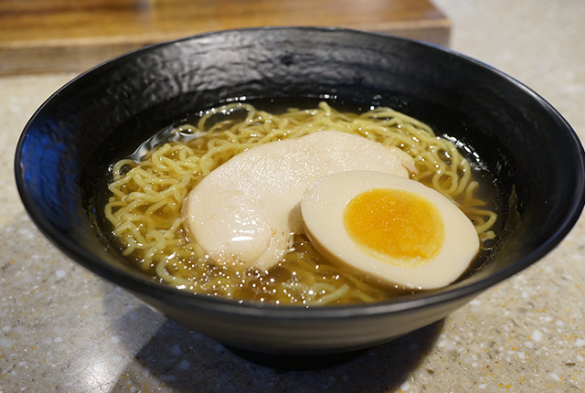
Measured from the camera, the soft boiled egg half at x=388, y=228 is 221 millimetres away.
As the crow flies, the soft boiled egg half at x=388, y=228 to the egg yolk at x=395, y=226 is 2 millimetres.
The camera's distance to the egg yolk at x=395, y=226 comes out to 222 millimetres.
Taking depth into account, the point at x=146, y=253 and the point at x=280, y=57 are 109 millimetres apart.
Measured from the camera, the point at x=117, y=329 is 238 millimetres away.
Looking at the point at x=280, y=57 and the point at x=146, y=253, the camera sits closer to the point at x=146, y=253.
